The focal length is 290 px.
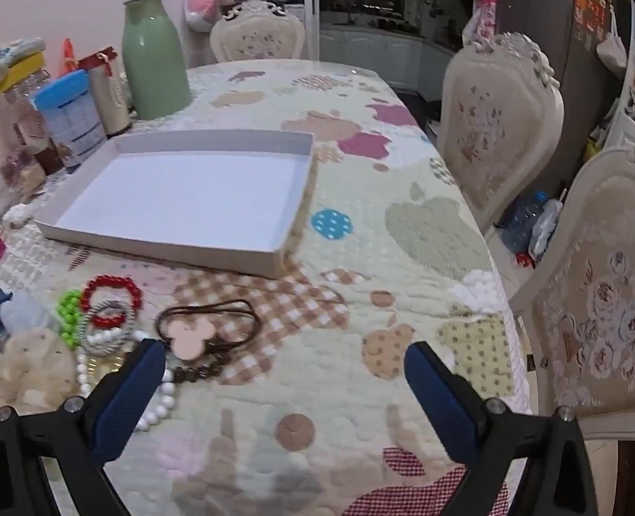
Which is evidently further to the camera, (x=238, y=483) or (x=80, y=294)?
(x=80, y=294)

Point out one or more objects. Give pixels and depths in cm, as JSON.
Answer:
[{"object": "shallow white box", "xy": [181, 200], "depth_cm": 30.6}, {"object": "green vase", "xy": [154, 60], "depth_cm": 40.3}]

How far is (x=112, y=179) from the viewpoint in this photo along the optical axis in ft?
1.116

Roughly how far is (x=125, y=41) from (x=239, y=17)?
105.1 centimetres

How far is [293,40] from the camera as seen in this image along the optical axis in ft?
3.970

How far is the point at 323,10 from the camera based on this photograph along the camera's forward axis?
2.536 m

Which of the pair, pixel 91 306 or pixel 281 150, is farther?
pixel 281 150

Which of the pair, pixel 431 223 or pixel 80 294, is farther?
pixel 431 223

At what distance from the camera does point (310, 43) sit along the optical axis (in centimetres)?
133.9

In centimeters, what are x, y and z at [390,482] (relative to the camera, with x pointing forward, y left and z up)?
(14.4, -5.3, -14.5)

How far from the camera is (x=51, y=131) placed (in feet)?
0.969

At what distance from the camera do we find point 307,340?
21.1 centimetres

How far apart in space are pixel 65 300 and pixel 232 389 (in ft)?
0.646

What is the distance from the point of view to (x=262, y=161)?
0.359m

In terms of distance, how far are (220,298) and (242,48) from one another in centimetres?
148.1

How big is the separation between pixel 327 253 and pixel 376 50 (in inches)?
129.31

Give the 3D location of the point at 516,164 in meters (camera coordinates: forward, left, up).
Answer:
(0.542, -0.474, 0.215)

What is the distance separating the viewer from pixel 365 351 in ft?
0.679
